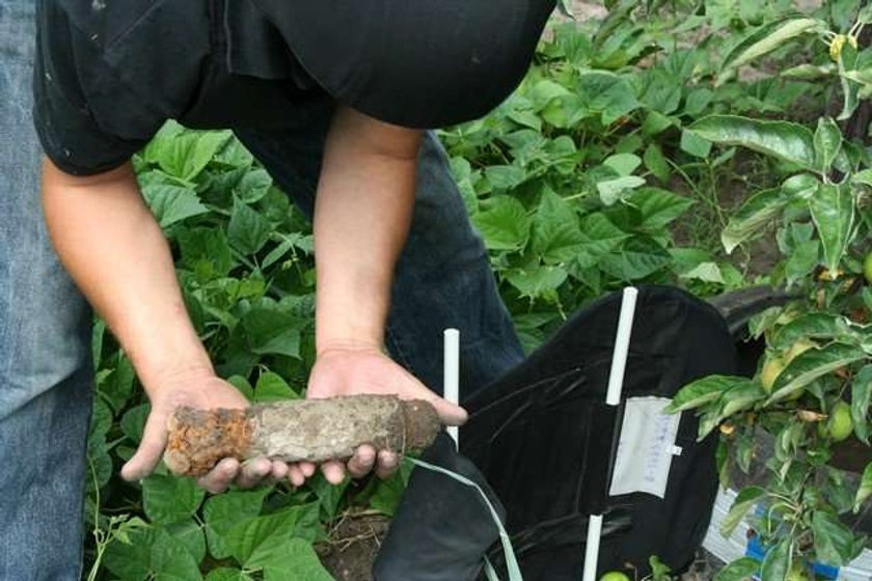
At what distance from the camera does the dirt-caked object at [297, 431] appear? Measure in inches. roughly 80.7 inches
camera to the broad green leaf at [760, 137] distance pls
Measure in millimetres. roughly 1918 millimetres
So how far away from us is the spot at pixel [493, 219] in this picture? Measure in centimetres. roughly 293.3 centimetres
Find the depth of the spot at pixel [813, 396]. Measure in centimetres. roughly 207.1 centimetres
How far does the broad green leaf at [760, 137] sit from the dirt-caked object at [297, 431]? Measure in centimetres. roughly 51.3 centimetres
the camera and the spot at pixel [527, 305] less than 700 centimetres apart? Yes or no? yes
